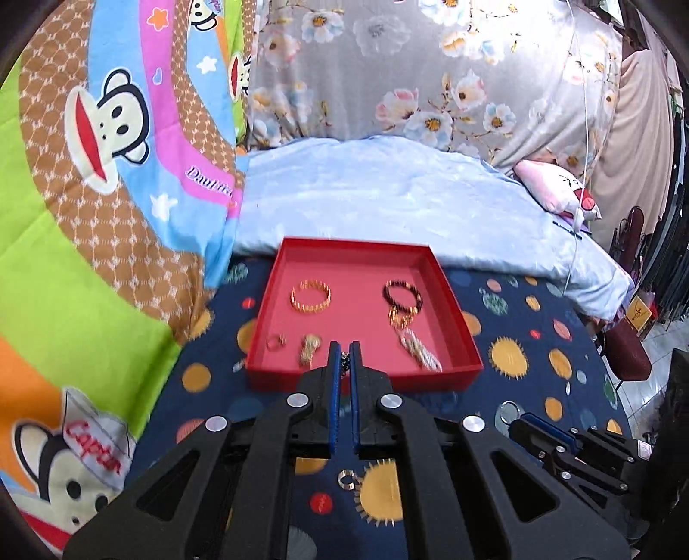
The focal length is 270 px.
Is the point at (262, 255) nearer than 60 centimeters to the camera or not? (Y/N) Y.
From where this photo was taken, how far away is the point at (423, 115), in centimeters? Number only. 94.4
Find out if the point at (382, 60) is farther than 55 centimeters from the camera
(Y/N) Y.
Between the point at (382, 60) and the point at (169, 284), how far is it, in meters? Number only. 1.064
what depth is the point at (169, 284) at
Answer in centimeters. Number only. 30.5
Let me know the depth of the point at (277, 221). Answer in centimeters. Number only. 47.2
